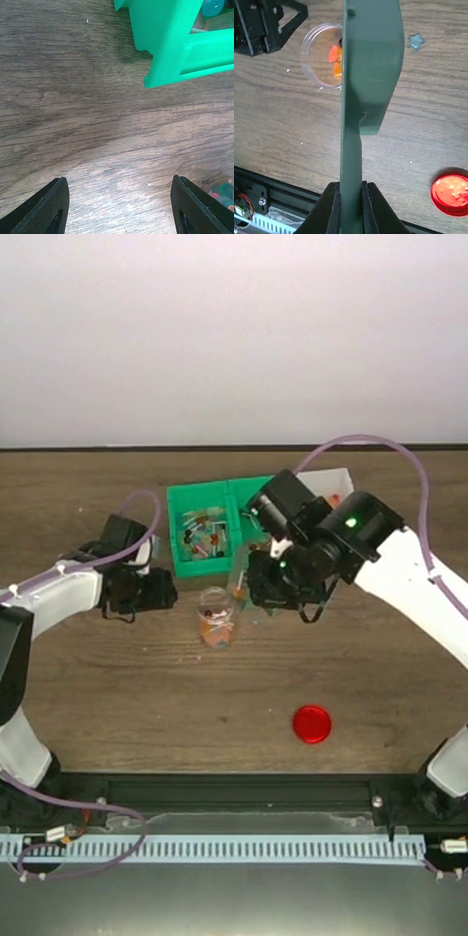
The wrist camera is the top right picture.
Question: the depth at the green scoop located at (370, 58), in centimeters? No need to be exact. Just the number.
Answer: 8

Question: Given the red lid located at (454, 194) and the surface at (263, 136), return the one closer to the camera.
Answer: red lid located at (454, 194)

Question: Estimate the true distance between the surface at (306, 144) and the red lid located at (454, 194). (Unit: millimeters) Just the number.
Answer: 250

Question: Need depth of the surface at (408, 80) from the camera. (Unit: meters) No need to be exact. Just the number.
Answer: 0.30

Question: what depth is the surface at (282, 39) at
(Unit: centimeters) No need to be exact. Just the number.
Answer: 25

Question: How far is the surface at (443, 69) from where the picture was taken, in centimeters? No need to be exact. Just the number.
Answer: 28

